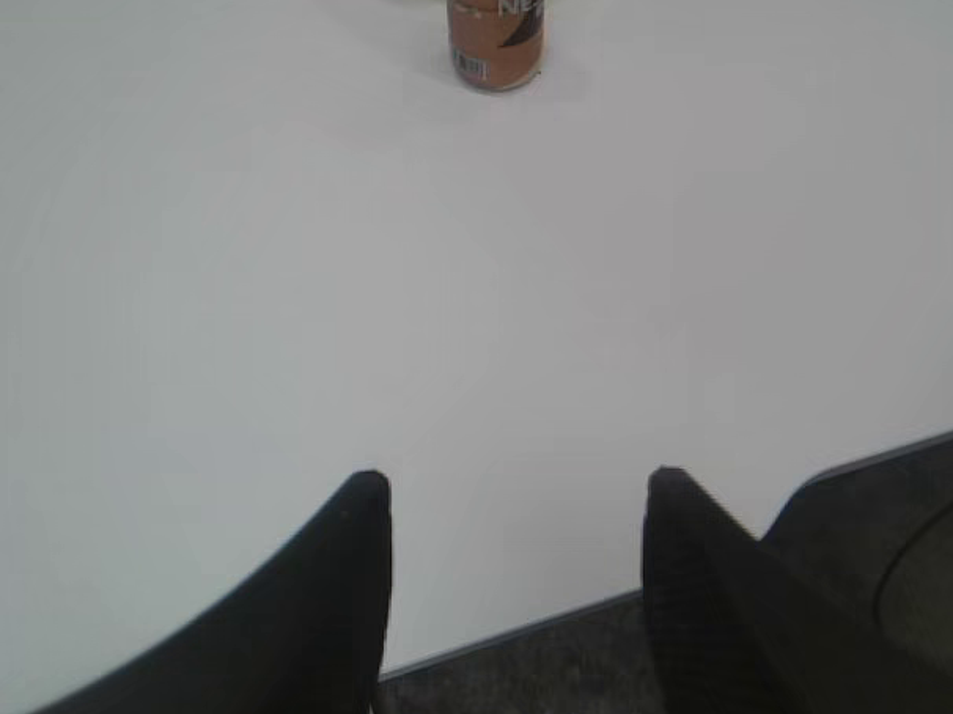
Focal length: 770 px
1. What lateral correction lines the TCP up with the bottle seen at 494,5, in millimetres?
11 millimetres to the left.
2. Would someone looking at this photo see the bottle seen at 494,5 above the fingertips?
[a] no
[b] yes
[b]
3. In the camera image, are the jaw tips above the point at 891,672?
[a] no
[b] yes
[b]
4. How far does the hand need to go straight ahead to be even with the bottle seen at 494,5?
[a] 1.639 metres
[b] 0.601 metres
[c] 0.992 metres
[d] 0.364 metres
[d]
